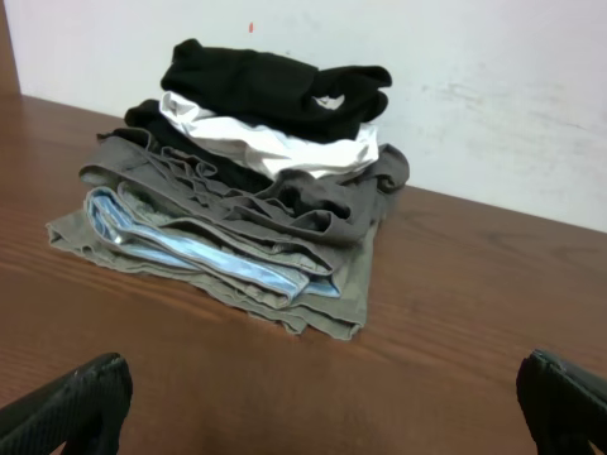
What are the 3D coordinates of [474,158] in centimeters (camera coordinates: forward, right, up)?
(57.7, 24.7, 9.9)

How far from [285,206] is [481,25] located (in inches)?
14.12

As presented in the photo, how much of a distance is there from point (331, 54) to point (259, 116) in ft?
0.698

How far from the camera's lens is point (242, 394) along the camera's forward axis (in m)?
0.275

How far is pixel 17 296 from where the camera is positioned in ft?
1.041

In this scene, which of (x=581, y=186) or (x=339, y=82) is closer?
(x=339, y=82)

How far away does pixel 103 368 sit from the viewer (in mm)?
87

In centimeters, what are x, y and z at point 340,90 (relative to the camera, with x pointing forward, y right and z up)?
(43.8, 4.1, 14.7)

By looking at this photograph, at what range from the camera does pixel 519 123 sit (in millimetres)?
541

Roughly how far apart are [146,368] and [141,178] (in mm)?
164

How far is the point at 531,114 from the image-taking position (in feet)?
1.748

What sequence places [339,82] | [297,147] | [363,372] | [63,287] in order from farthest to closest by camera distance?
[339,82], [297,147], [63,287], [363,372]

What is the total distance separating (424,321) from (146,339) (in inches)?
9.06

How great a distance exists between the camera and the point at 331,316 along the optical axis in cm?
33.1

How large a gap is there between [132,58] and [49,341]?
454 mm

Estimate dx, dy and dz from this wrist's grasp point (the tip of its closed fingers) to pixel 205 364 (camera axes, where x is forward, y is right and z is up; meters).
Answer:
(0.196, -0.073, -0.062)

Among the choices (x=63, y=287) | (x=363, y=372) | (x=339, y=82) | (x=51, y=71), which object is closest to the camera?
(x=363, y=372)

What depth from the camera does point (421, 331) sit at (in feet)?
1.153

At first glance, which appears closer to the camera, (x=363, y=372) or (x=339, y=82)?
(x=363, y=372)

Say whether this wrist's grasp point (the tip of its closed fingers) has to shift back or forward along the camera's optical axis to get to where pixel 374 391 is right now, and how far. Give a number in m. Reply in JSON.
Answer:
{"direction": "forward", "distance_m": 0.197}

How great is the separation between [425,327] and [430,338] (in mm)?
12

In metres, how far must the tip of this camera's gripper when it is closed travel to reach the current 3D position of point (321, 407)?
0.201

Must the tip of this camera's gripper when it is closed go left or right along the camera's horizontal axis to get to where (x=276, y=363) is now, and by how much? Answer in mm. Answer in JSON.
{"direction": "left", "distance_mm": 24}

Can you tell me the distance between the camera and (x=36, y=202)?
1.391 ft

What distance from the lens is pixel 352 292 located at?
36.1cm

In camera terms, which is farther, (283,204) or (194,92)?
(194,92)

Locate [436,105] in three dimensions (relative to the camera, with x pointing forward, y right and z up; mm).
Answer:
(552, 183, 167)
